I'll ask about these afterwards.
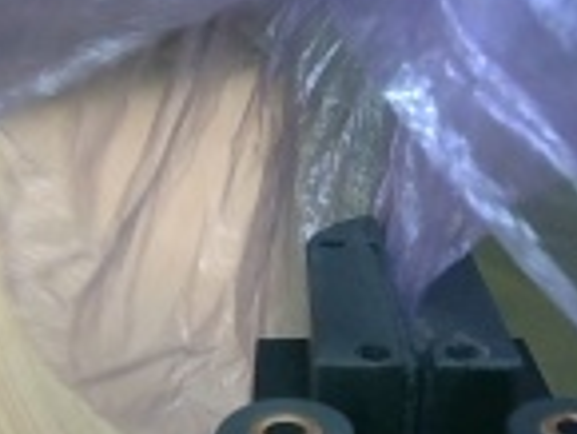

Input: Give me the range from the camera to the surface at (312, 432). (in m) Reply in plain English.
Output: The range from the camera to the surface at (312, 432) is 0.069 m.
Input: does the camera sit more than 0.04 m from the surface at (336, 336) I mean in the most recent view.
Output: Yes
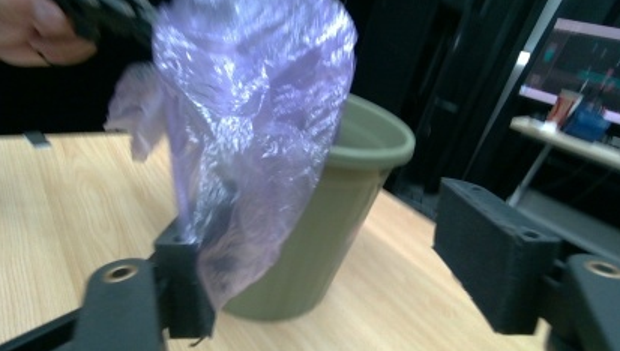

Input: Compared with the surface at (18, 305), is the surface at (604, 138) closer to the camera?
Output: No
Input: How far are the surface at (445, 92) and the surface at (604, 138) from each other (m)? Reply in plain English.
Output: A string stretched from the surface at (445, 92) to the surface at (604, 138) would measure 0.698 m.
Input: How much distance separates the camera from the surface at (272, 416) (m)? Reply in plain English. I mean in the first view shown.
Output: The range from the camera to the surface at (272, 416) is 0.071 m.
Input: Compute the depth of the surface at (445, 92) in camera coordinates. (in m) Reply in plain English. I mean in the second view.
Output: The surface at (445, 92) is at a depth of 1.673 m.
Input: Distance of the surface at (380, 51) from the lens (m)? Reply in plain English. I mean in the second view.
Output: Relative to the camera, the surface at (380, 51) sits at a depth of 1.627 m.
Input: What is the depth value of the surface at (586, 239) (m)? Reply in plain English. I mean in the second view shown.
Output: The surface at (586, 239) lies at roughly 1.616 m from the camera.
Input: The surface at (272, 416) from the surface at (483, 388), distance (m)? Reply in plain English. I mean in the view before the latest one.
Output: The direct distance between the surface at (272, 416) and the surface at (483, 388) works out to 0.021 m.
